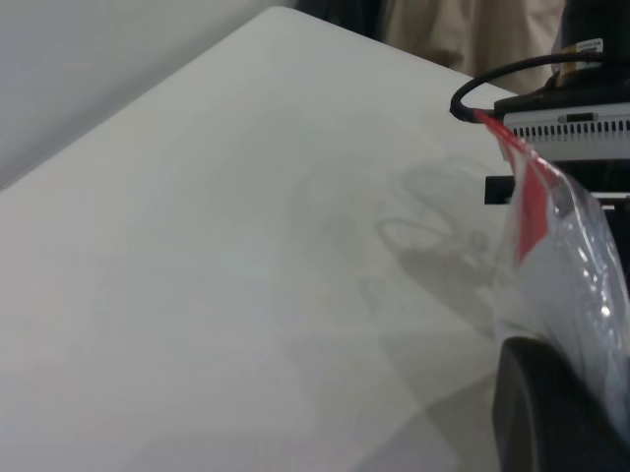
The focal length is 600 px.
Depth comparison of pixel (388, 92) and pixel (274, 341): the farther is pixel (388, 92).
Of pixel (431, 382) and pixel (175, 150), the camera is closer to pixel (431, 382).
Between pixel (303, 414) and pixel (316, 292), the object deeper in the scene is pixel (316, 292).
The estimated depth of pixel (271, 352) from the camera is 28.2 cm.
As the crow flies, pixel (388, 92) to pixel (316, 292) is 29.4 cm.
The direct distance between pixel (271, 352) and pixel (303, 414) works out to 3.5 cm.
